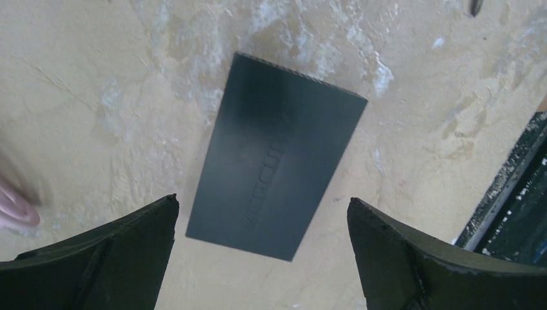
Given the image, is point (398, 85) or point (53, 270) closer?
point (53, 270)

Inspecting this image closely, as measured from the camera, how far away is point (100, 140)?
227mm

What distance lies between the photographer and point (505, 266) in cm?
6.8

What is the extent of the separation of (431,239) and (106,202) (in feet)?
0.858

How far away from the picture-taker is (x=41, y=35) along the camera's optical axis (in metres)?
0.193

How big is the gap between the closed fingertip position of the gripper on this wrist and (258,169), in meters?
0.072

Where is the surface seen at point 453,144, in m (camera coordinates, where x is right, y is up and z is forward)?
(0.156, 0.011, 0.243)

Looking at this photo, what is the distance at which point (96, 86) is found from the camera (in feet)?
0.686

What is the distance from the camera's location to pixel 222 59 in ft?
0.674

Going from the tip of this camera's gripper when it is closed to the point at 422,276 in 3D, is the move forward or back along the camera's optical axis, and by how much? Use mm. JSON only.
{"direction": "back", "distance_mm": 74}

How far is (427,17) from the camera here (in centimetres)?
20.1

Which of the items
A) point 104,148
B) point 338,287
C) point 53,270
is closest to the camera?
point 53,270

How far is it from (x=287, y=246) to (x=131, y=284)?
17.3 cm

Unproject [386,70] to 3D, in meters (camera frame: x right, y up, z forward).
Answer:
(0.084, 0.067, 0.215)

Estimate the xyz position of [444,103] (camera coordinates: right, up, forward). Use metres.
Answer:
(0.138, 0.045, 0.227)

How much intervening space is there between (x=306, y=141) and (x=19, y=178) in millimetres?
247

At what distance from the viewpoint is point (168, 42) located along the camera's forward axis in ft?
0.654

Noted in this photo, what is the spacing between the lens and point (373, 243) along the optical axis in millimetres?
109

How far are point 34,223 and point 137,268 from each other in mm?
205

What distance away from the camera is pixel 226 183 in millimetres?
221

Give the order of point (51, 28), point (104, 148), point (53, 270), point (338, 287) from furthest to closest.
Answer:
point (338, 287) → point (104, 148) → point (51, 28) → point (53, 270)

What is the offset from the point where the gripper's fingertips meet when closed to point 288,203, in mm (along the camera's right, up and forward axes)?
(17, -14, 85)

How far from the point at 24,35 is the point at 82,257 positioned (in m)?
0.207

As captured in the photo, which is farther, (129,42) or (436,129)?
(436,129)

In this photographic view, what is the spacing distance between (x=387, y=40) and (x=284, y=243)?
0.188 metres

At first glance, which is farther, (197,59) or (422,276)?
(197,59)

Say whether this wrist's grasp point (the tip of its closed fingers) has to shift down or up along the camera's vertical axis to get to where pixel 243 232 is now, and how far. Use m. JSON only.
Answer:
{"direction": "down", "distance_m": 0.042}
